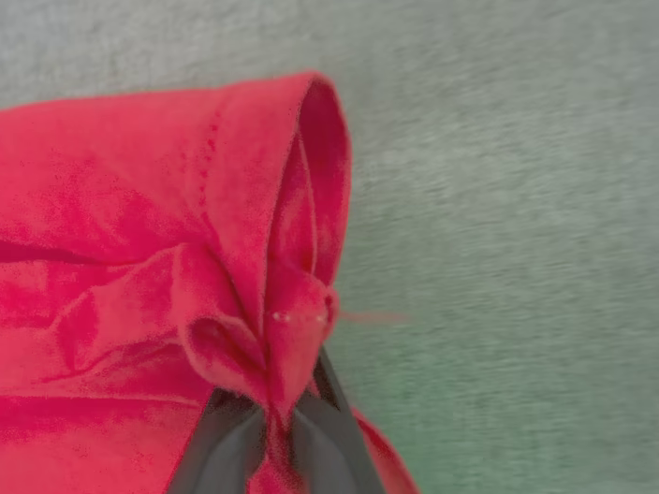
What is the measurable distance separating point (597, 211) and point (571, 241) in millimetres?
10

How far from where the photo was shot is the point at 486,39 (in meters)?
0.136

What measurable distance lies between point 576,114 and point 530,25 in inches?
1.08

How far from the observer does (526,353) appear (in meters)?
0.127

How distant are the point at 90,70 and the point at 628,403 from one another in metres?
0.180

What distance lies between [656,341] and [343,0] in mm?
126

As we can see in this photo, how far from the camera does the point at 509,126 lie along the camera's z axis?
0.133 meters

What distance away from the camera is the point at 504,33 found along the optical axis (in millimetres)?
137

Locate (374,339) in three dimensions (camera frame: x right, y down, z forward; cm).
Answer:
(1.2, 2.5, 12.8)

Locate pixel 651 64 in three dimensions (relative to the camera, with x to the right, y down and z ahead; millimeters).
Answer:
(85, -48, 135)

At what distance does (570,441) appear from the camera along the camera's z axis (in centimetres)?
12.4

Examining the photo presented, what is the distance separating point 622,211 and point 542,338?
39 millimetres

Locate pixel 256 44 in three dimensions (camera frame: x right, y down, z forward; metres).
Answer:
(-0.022, -0.059, 0.139)

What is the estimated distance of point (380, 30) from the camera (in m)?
0.138

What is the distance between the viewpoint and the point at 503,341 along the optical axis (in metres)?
0.127

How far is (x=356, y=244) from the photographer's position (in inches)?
5.13

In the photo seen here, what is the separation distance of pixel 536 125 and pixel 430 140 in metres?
0.028

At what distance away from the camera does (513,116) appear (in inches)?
5.26
